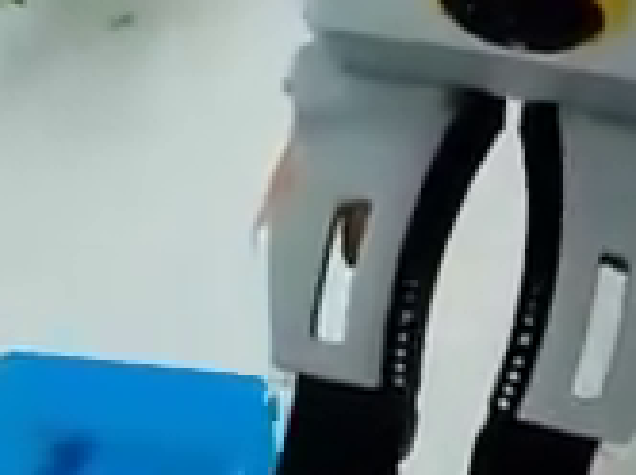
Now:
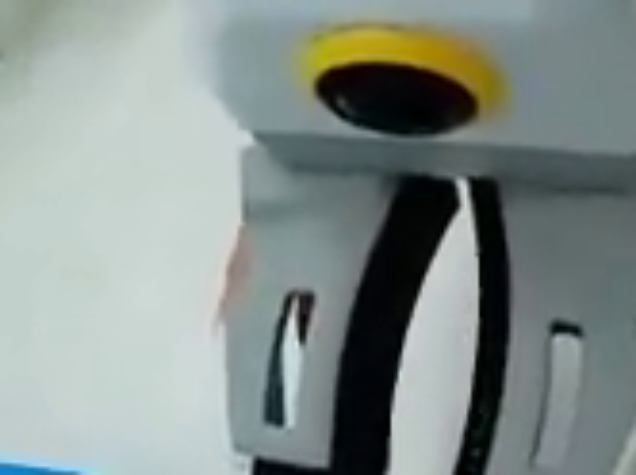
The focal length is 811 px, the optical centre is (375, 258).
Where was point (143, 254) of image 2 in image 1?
hidden
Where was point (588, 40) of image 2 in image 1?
moved
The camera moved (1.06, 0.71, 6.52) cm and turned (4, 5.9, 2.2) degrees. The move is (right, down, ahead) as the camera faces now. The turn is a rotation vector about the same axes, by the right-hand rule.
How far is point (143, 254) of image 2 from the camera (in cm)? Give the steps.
In image 1: hidden, so can't triangulate
Estimated depth ≈ 35.0 cm
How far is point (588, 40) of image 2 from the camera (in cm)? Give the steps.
In image 1: it moved, so can't triangulate
Estimated depth ≈ 9.8 cm
